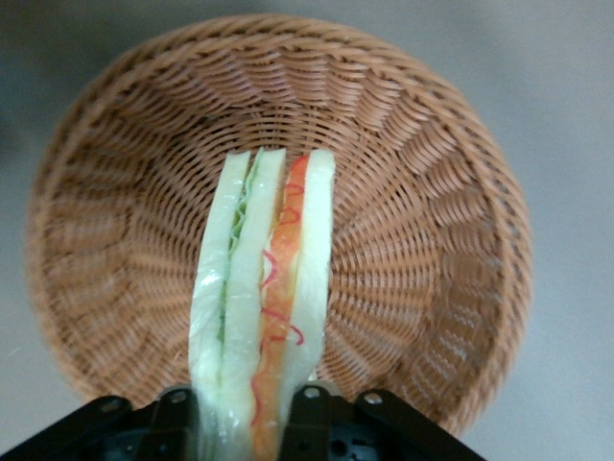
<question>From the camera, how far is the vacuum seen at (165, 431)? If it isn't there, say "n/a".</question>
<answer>n/a</answer>
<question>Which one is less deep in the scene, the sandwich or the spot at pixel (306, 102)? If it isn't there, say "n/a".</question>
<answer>the sandwich</answer>
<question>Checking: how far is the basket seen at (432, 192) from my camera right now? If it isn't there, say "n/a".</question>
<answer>230 millimetres</answer>
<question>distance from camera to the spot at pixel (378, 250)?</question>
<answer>247 millimetres</answer>
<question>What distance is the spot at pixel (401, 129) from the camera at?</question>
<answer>214 millimetres</answer>
